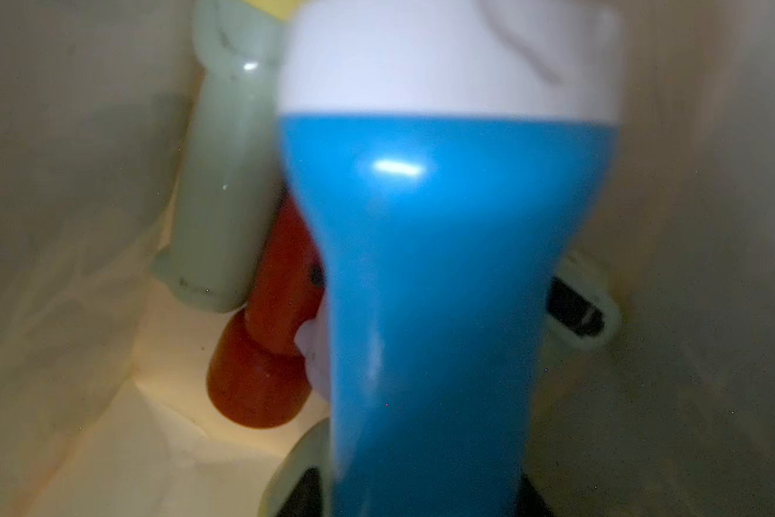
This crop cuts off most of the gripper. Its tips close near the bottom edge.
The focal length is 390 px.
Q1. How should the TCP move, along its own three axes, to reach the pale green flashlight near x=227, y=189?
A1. 6 centimetres to the left / 5 centimetres up / 6 centimetres forward

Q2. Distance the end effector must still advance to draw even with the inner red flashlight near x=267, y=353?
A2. 6 centimetres

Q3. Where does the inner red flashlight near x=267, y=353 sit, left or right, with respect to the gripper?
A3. left

